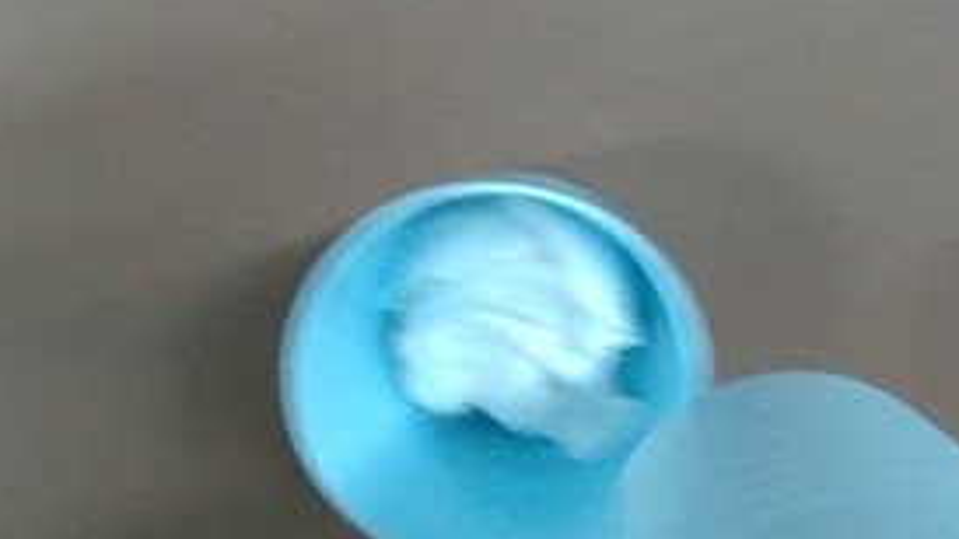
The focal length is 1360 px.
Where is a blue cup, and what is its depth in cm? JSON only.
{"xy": [467, 498], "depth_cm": 30.6}
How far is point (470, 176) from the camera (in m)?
0.32
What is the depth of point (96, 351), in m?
0.33
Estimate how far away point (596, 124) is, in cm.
31.7
